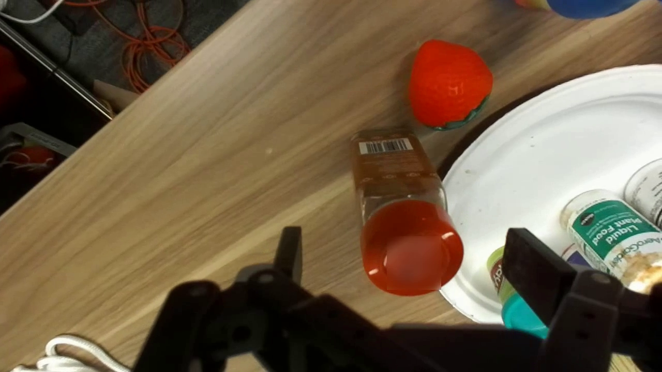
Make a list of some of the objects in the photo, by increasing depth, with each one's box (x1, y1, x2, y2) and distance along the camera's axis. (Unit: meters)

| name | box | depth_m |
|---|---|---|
| bottle with red cap | [351, 128, 463, 296] | 0.158 |
| red plastic strawberry | [409, 40, 493, 130] | 0.193 |
| white can | [560, 190, 662, 293] | 0.232 |
| white paper plate | [440, 65, 662, 323] | 0.246 |
| teal-capped container | [487, 244, 589, 338] | 0.257 |
| orange cable | [65, 0, 190, 93] | 1.241 |

